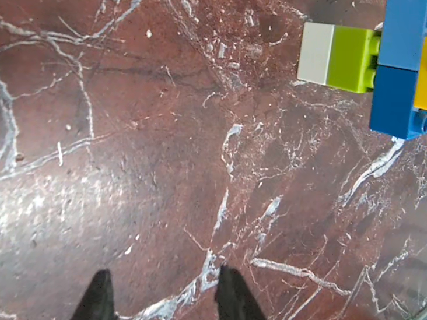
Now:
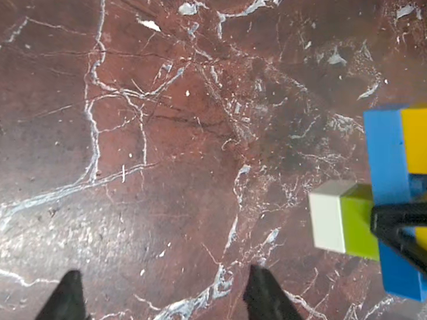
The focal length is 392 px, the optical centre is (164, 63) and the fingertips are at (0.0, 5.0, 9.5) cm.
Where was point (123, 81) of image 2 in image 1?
[45, 20]
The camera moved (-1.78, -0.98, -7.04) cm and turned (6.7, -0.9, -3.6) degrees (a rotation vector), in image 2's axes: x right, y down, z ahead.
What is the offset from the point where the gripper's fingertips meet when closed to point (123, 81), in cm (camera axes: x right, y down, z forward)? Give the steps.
In image 1: (45, 20)
Lens distortion: small
With the camera's turn undone = (45, 20) rotated by (-6.7, 0.9, 3.6) degrees = (54, 59)
Parallax in x = 54 - 123 = -69 px
Pixels from centre = 54 - 164 = -110 px
Depth = (focal length · move right - pixels from centre · move ahead) / parallax = (392 · (-1.78) - (-110) · (-7.04)) / (-69) = (-697.76 - 774.4) / (-69) = -1472.16 / (-69) = 21.3 cm
Right of the camera = (x - centre x) · depth / focal length = (123 - 164) · 21.3 / 392 = -2.2 cm
Down from the camera = (y - centre y) · depth / focal length = (81 - 63) · 21.3 / 392 = 1.0 cm
From the fingertips = (right, down, depth) - fingertips = (-2.2, 1.0, 21.3) - (0.0, 5.0, 9.5) = (-2.2, -4.0, 11.8) cm
Would the fingertips close on that exact spot? no
